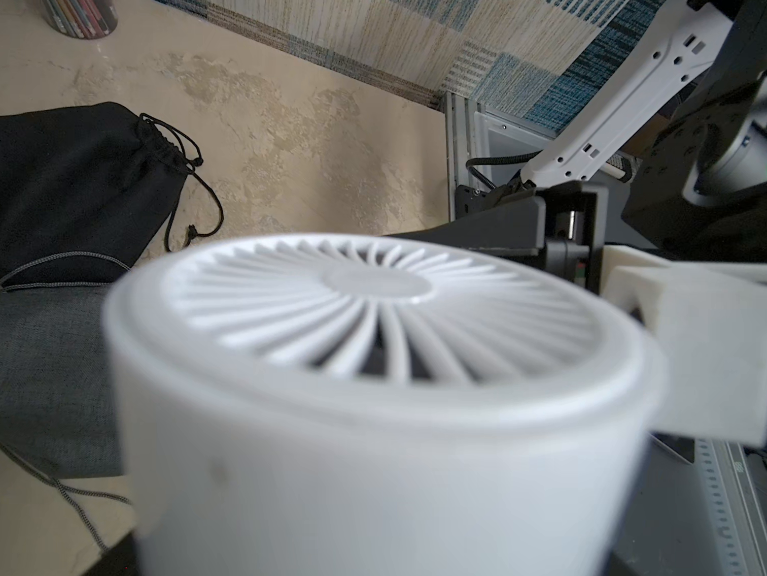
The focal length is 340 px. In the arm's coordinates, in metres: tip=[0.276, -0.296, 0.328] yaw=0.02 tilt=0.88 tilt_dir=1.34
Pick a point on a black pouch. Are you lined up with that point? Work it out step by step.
Black pouch: at (23, 187)
Going straight down, the gripper lands at: (285, 454)
Offset right in the image: about -0.248 m
Offset up in the image: about 0.205 m
Image right, in the arm's axes = (cos(yaw), sin(yaw)) = (cos(0.02), sin(0.02)) = (1.000, 0.020)
Image up, in the arm's axes = (-sin(yaw), cos(yaw)) = (-0.020, 1.000)
Move = offset right * image right + offset up * image up = -0.248 * (1.000, 0.020) + 0.205 * (-0.020, 1.000) = (-0.252, 0.200) m
Target = tip + move = (0.276, -0.296) + (-0.252, 0.200) = (0.024, -0.096) m
Length of the move = sqrt((-0.252)^2 + 0.200^2) = 0.322 m
Lined up (within 0.02 m)? 0.322 >= 0.02, so no
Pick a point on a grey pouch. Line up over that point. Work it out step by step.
Grey pouch: at (29, 348)
Going straight down, the gripper lands at: (285, 454)
Offset right in the image: about -0.218 m
Offset up in the image: about 0.079 m
Image right, in the arm's axes = (cos(yaw), sin(yaw)) = (cos(0.02), sin(0.02)) = (1.000, 0.020)
Image up, in the arm's axes = (-sin(yaw), cos(yaw)) = (-0.020, 1.000)
Move = offset right * image right + offset up * image up = -0.218 * (1.000, 0.020) + 0.079 * (-0.020, 1.000) = (-0.220, 0.075) m
Target = tip + move = (0.276, -0.296) + (-0.220, 0.075) = (0.056, -0.221) m
Length of the move = sqrt((-0.220)^2 + 0.075^2) = 0.232 m
Lined up already (within 0.02 m)? 0.232 >= 0.02, so no
